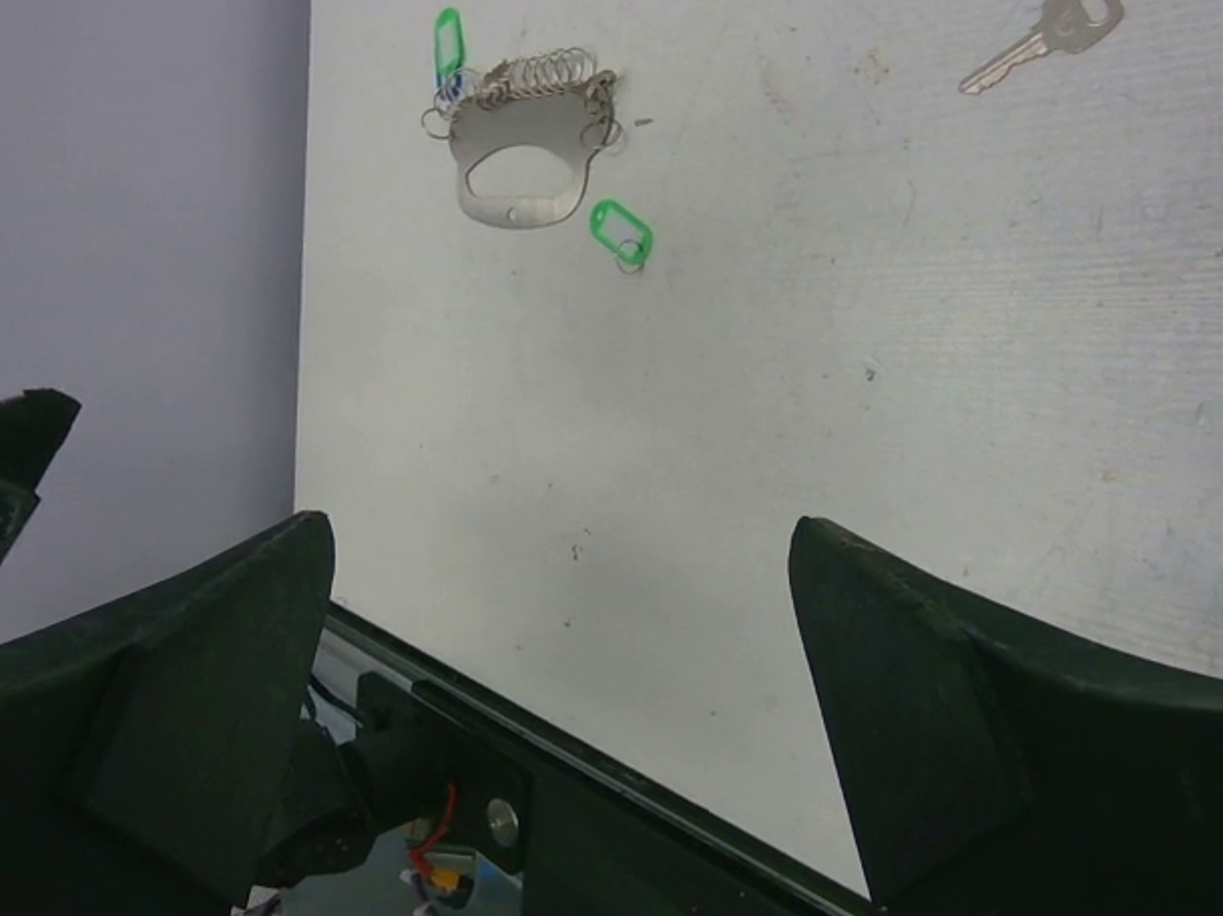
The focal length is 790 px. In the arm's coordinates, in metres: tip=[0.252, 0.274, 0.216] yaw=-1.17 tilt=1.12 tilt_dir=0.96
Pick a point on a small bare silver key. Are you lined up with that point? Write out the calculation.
Small bare silver key: at (1069, 29)
Going straight down, the gripper lands at: (987, 485)
Offset right in the image ~ 0.027 m
Offset up in the image ~ 0.162 m
Image right, in the arm's axes = (cos(yaw), sin(yaw)) = (cos(-1.17), sin(-1.17)) = (0.390, -0.921)
Image up, in the arm's axes = (-sin(yaw), cos(yaw)) = (0.921, 0.390)
Move = offset right * image right + offset up * image up = 0.027 * (0.390, -0.921) + 0.162 * (0.921, 0.390) = (0.160, 0.038) m
New position = tip + move = (0.252, 0.274) + (0.160, 0.038) = (0.412, 0.312) m
Distance to move = sqrt(0.160**2 + 0.038**2) = 0.164 m
Lined up (within 0.02 m)? 0.164 >= 0.02, so no
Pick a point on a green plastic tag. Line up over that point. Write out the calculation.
Green plastic tag: at (623, 234)
Going straight down, the gripper lands at: (987, 485)
Offset right in the image ~ -0.184 m
Offset up in the image ~ 0.126 m
Image right, in the arm's axes = (cos(yaw), sin(yaw)) = (cos(-1.17), sin(-1.17)) = (0.390, -0.921)
Image up, in the arm's axes = (-sin(yaw), cos(yaw)) = (0.921, 0.390)
Move = offset right * image right + offset up * image up = -0.184 * (0.390, -0.921) + 0.126 * (0.921, 0.390) = (0.044, 0.219) m
New position = tip + move = (0.252, 0.274) + (0.044, 0.219) = (0.296, 0.493) m
Distance to move = sqrt(0.044**2 + 0.219**2) = 0.223 m
Lined up to begin with (within 0.02 m)? 0.223 >= 0.02, so no
